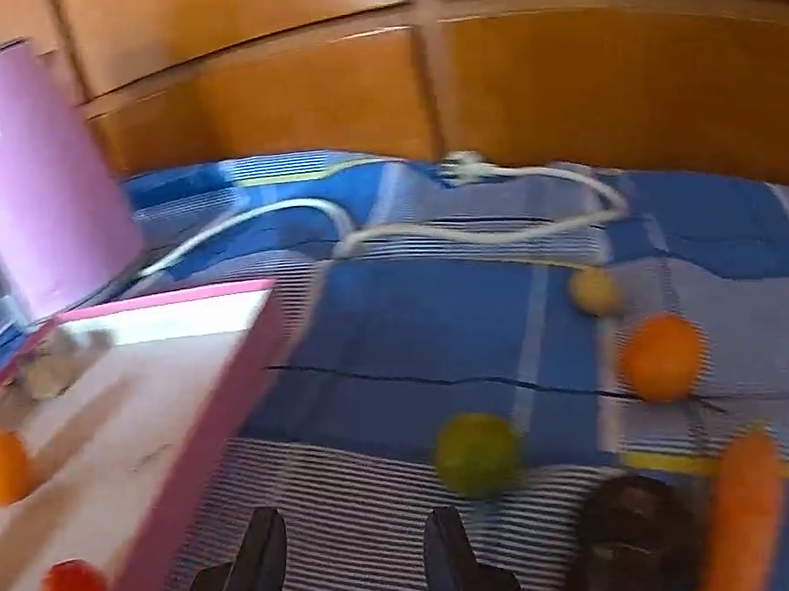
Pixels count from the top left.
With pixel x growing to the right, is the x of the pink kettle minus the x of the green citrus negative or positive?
negative
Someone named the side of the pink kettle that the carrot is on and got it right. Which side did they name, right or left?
right
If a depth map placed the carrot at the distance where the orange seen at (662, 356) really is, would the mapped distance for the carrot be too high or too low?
too high
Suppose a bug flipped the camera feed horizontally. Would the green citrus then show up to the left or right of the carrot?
right
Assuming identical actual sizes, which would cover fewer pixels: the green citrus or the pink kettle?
the pink kettle
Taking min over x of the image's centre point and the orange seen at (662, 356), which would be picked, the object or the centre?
the centre
